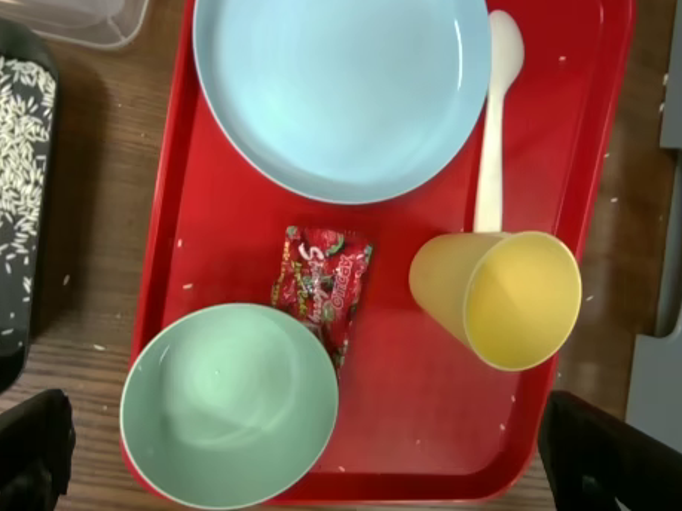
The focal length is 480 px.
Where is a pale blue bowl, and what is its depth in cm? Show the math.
Pixel: (343, 58)
Opposite edges: (204, 89), (485, 89)
Apparent size = 485 − 204 = 281 px
Physical size ≈ 17.8 cm
Distance = focal length × physical size / apparent size = 480 × 17.8 / 281 = 30.4 cm
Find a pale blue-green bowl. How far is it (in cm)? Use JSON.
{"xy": [231, 391], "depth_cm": 30.8}
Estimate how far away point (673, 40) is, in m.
0.369
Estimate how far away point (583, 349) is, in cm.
38.4
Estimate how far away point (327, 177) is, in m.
0.305
